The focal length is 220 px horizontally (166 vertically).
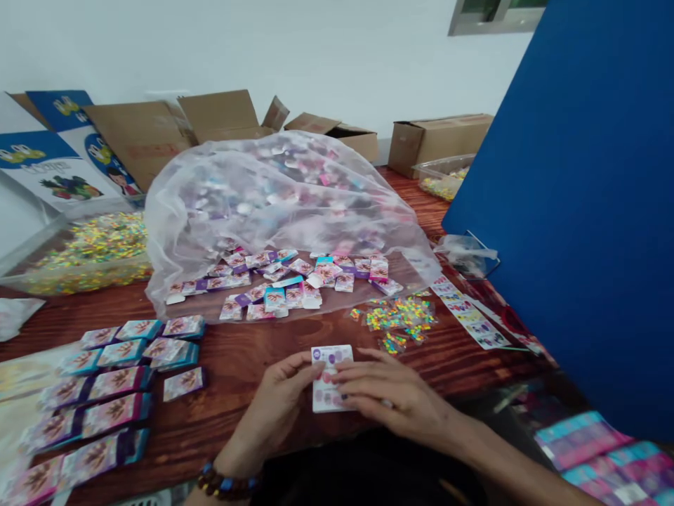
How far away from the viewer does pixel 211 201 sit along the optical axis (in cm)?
64.3

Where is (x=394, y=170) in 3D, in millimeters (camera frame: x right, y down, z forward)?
(284, -550, 1118)

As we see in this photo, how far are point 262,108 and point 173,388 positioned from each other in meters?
1.02

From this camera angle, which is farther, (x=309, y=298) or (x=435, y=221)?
(x=435, y=221)

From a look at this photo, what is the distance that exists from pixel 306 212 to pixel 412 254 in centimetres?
32.7

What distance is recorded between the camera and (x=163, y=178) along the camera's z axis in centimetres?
57.4

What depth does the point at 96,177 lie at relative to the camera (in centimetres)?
66.2

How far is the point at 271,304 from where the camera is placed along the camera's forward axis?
0.45 metres

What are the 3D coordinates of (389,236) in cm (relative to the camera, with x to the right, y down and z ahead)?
(14.5, -6.2, 62.5)

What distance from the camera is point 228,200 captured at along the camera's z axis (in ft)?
2.02

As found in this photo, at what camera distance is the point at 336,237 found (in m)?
0.56

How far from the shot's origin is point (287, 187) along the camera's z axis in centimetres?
65.4

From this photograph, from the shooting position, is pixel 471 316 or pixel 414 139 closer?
pixel 471 316

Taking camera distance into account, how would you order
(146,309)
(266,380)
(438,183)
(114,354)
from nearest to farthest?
(266,380) < (114,354) < (146,309) < (438,183)

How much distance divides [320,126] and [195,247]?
0.72 metres

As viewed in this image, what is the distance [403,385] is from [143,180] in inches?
45.26

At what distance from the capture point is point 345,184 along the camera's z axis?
73.4 cm

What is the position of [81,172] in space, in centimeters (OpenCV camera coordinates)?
(-78.5, -32.9, 63.1)

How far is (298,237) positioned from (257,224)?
14.9cm

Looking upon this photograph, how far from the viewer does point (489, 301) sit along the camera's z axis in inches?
19.58

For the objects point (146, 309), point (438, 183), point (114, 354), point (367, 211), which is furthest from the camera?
point (438, 183)

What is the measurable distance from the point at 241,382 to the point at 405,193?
37.71 inches
